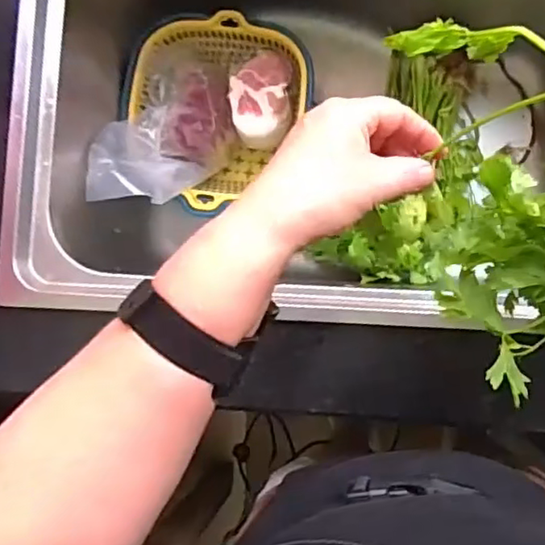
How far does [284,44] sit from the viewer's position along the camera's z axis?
695 millimetres

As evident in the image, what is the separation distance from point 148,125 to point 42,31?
5.54 inches

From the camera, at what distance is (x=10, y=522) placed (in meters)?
0.28

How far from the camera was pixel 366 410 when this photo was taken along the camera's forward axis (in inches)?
21.95

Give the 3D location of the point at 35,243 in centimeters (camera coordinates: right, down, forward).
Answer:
(-21.1, -2.8, 61.9)

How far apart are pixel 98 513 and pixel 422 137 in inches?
10.45

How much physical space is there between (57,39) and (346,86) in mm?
325

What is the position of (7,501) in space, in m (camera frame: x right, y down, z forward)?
(-0.108, 0.097, 0.288)

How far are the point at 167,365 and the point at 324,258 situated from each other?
42.9 cm

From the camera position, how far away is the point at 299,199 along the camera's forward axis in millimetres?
325

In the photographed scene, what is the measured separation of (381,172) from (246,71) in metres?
0.42

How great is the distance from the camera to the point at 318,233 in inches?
13.14

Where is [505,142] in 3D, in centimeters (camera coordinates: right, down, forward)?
(28.5, -16.0, 70.4)

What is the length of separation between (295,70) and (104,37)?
20.0cm

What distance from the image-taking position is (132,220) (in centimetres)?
75.3

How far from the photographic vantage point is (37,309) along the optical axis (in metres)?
0.62

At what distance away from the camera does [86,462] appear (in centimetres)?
29.4

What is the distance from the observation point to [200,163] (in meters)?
0.71
